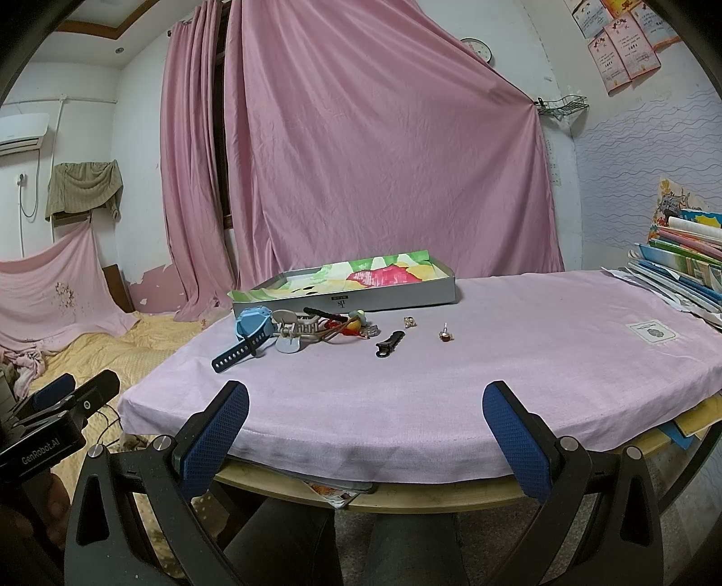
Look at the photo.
<question>If I'm looking through this camera, how far away is point x=233, y=101?</question>
<answer>That's 104.6 centimeters.</answer>
<question>Give the depth of point x=336, y=353 relative to the camera.</question>
<answer>Roughly 28.8 centimeters.</answer>
<question>Relative to the camera, is point x=404, y=412 nearer than point x=450, y=224? (Y/N)</question>
<answer>Y.</answer>
<question>What's the depth to point x=180, y=143?</question>
<answer>I'd say 129.1 centimeters.</answer>
